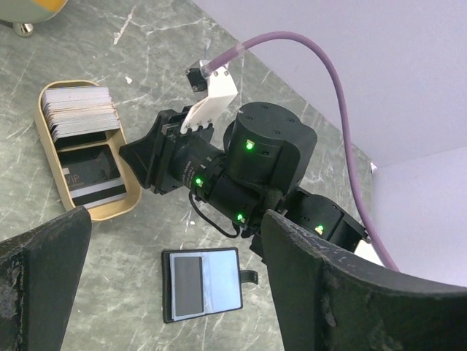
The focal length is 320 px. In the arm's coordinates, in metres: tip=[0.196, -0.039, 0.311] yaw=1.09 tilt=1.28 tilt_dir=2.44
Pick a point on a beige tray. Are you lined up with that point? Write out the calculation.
Beige tray: at (110, 210)
Spot straight below the gripper: (35, 254)
Error right in the picture ≈ 0.089 m
Error up in the picture ≈ 0.067 m
Picture right, in the arm's axes = (cos(yaw), sin(yaw)) = (cos(1.09), sin(1.09)) = (0.462, 0.887)
Picture up, in the arm's axes = (-sin(yaw), cos(yaw)) = (-0.887, 0.462)
Move = error right × picture right + error up × picture up = 0.089 × (0.462, 0.887) + 0.067 × (-0.887, 0.462) = (-0.018, 0.110) m
New position = tip + move = (0.196, -0.039) + (-0.018, 0.110) = (0.178, 0.071) m
Length of the move = √((-0.018)² + 0.110²) = 0.111 m
Lined up (within 0.02 m)? 0.111 ≥ 0.02, so no
